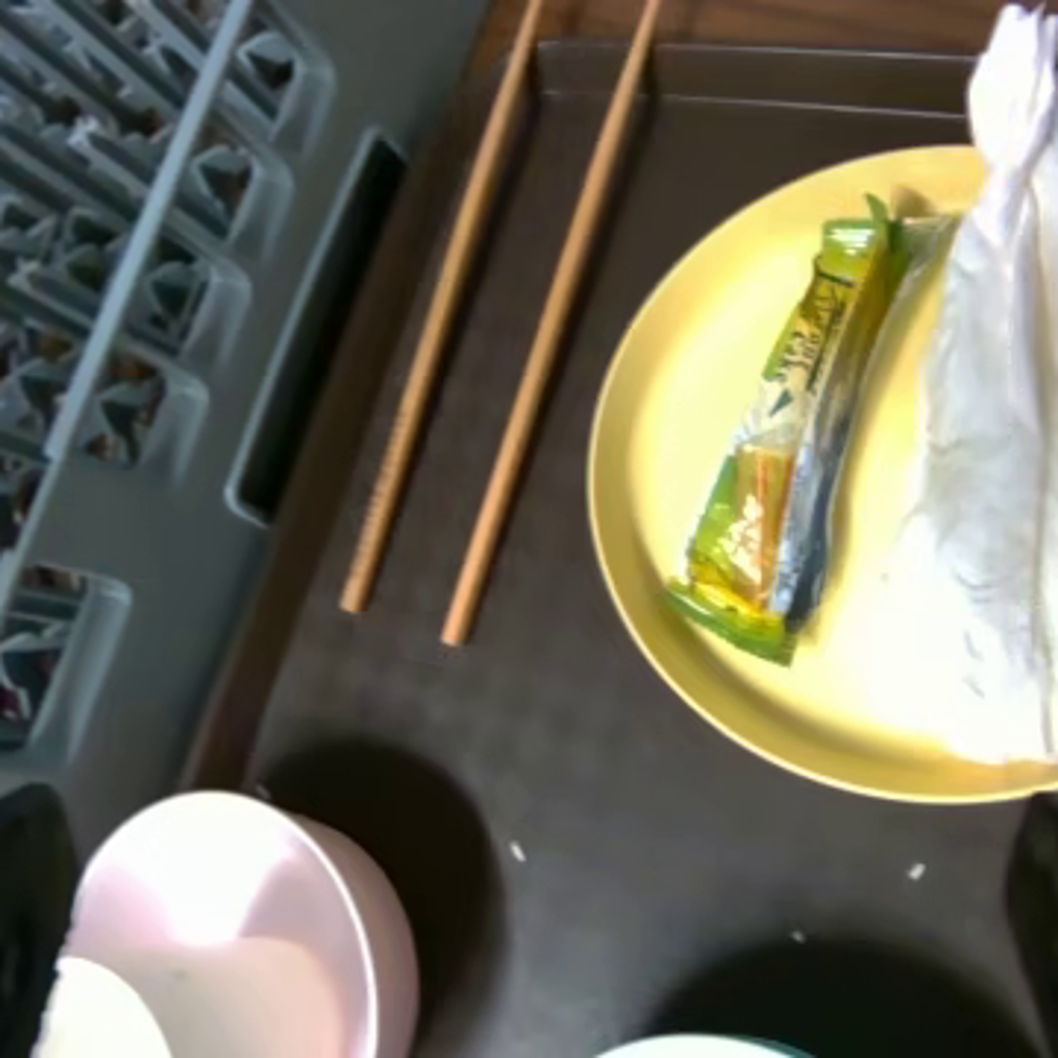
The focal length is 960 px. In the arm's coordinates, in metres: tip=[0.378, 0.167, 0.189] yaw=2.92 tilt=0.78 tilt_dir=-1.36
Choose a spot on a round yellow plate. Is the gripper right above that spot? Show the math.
Round yellow plate: at (847, 697)
Where the gripper would land: (792, 819)
Gap right in the picture ≈ 0.017 m
Gap up in the picture ≈ 0.033 m
Picture right, in the arm's axes = (cos(yaw), sin(yaw)) = (cos(2.92), sin(2.92)) = (-0.976, 0.220)
Picture up, in the arm's axes = (-sin(yaw), cos(yaw)) = (-0.220, -0.976)
Move = gap right × picture right + gap up × picture up = 0.017 × (-0.976, 0.220) + 0.033 × (-0.220, -0.976) = (-0.024, -0.028) m
Goal = tip + move = (0.378, 0.167) + (-0.024, -0.028) = (0.354, 0.139) m
Length of the move = √((-0.024)² + (-0.028)²) = 0.037 m
Lined up (within 0.02 m)? 0.037 ≥ 0.02, so no
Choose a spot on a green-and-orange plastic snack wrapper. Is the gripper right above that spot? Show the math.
Green-and-orange plastic snack wrapper: at (800, 442)
Where the gripper would land: (792, 819)
Gap right in the picture ≈ 0.012 m
Gap up in the picture ≈ 0.103 m
Picture right, in the arm's axes = (cos(yaw), sin(yaw)) = (cos(2.92), sin(2.92)) = (-0.976, 0.220)
Picture up, in the arm's axes = (-sin(yaw), cos(yaw)) = (-0.220, -0.976)
Move = gap right × picture right + gap up × picture up = 0.012 × (-0.976, 0.220) + 0.103 × (-0.220, -0.976) = (-0.034, -0.098) m
Goal = tip + move = (0.378, 0.167) + (-0.034, -0.098) = (0.344, 0.069) m
Length of the move = √((-0.034)² + (-0.098)²) = 0.104 m
Lined up (within 0.02 m)? 0.104 ≥ 0.02, so no
